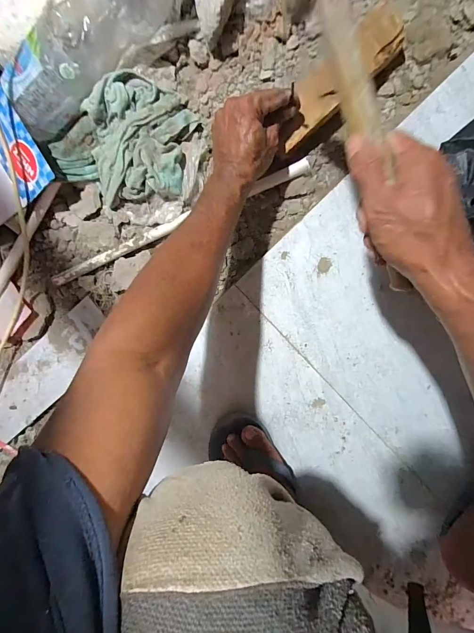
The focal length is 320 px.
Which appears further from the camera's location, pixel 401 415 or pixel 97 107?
pixel 401 415

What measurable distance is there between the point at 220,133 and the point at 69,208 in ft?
0.99

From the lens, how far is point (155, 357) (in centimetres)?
25.0

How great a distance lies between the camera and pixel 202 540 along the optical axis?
132mm

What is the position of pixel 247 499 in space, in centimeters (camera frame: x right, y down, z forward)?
(0.5, 9.0, 15.8)

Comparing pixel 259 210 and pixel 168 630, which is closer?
pixel 168 630

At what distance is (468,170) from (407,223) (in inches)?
7.87

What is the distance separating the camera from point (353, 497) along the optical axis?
524mm

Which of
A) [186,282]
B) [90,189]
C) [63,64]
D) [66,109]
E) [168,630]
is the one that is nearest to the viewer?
[168,630]

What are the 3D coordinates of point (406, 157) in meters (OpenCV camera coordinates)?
(0.133, -0.124, 0.250)

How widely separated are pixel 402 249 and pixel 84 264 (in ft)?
1.59

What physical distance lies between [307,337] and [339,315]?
56mm

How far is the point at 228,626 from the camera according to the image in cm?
11.1

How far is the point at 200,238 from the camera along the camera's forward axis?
32.5cm

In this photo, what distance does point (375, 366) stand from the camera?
0.49 m

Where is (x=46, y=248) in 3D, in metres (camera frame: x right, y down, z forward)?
(-0.332, -0.118, 0.561)

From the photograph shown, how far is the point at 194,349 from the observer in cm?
51.1

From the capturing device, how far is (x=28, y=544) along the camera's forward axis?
0.13 m

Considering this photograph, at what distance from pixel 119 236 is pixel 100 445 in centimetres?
43.9

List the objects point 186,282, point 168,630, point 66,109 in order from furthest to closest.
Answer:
1. point 66,109
2. point 186,282
3. point 168,630

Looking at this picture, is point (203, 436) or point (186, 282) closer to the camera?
point (186, 282)

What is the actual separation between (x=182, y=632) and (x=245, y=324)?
40.2 cm

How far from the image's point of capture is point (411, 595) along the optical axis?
26.1cm
